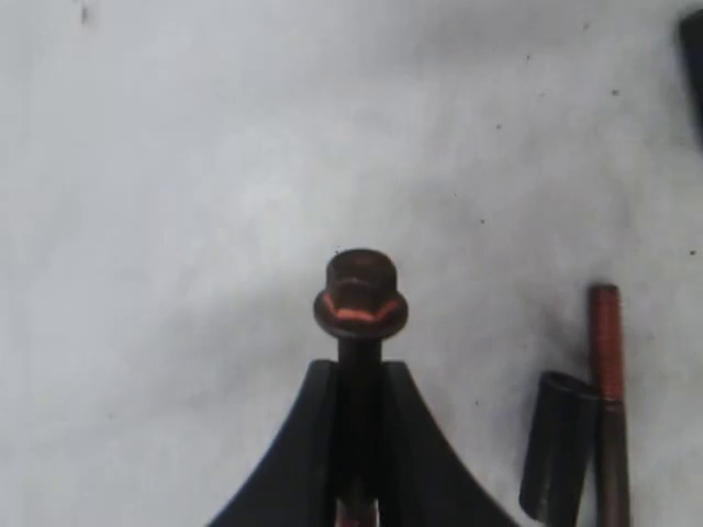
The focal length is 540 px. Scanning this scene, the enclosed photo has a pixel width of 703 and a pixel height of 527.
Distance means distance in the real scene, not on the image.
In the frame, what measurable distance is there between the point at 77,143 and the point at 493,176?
150 millimetres

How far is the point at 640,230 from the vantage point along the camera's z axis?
19.4cm

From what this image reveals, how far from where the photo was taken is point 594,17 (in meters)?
0.189

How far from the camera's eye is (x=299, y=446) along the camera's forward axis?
3.37 inches

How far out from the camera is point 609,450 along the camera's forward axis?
7.79 inches

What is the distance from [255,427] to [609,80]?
0.179 m

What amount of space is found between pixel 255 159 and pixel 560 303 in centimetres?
12.3

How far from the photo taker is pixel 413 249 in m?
0.199

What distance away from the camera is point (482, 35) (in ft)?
0.624

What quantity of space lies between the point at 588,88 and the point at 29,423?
0.240m

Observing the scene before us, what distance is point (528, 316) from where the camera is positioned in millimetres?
199

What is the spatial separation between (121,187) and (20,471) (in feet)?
0.385

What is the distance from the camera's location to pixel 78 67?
194mm

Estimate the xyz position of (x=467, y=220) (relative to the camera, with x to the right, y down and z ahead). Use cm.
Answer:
(4.2, -0.7, 19.7)

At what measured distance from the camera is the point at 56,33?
0.635ft

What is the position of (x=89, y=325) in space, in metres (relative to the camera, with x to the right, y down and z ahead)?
(-0.098, 0.032, 0.203)

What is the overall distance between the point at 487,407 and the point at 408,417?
12.1 centimetres

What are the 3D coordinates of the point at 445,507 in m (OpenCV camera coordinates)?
(0.013, 0.036, 0.074)
